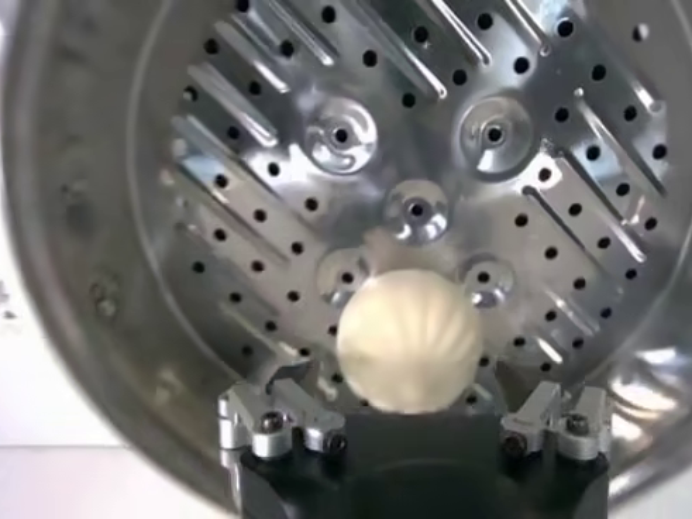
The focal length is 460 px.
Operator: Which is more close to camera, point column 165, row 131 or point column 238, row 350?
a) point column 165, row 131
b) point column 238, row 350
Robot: a) point column 165, row 131
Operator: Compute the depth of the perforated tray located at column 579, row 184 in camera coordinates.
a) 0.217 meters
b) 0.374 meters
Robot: a) 0.217 meters
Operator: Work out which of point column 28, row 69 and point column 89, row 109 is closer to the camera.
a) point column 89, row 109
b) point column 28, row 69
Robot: b) point column 28, row 69
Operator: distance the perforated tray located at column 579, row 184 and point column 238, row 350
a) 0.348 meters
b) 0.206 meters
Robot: b) 0.206 meters
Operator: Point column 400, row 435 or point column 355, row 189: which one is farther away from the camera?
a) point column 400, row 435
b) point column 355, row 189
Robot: b) point column 355, row 189
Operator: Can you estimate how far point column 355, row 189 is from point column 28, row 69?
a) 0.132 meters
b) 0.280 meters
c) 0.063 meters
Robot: a) 0.132 meters
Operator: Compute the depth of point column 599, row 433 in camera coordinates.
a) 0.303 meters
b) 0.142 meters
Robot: b) 0.142 meters
